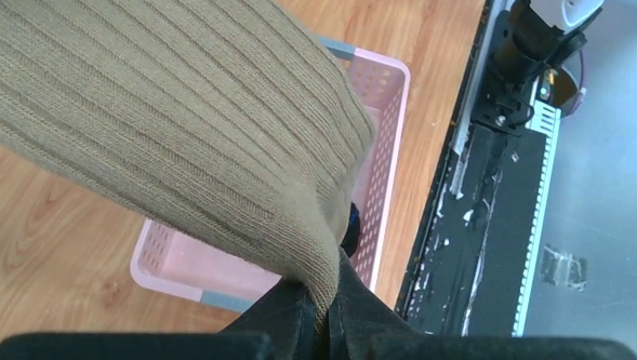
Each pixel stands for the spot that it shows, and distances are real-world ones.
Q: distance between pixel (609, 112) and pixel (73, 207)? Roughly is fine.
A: 0.69 m.
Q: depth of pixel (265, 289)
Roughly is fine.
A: 0.48 m.
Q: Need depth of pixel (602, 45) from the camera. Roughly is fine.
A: 0.69 m.
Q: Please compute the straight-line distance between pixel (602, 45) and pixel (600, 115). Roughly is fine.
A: 0.13 m.
